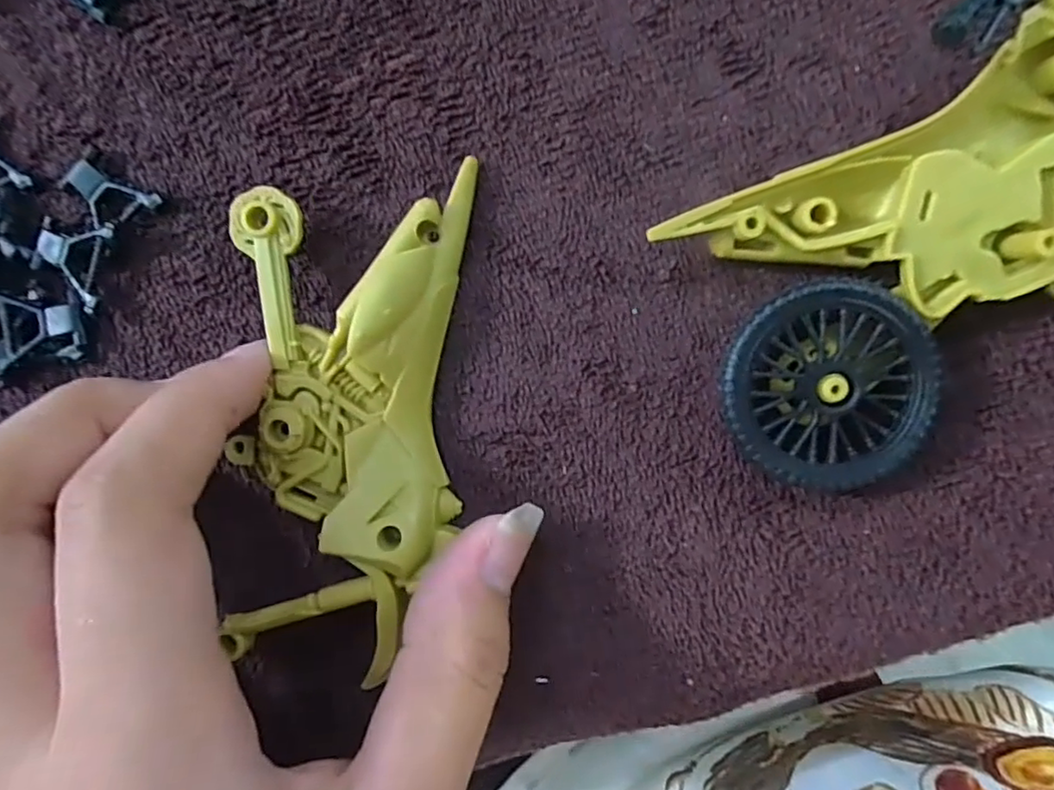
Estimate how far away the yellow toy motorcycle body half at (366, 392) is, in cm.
12.4
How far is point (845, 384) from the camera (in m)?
0.111
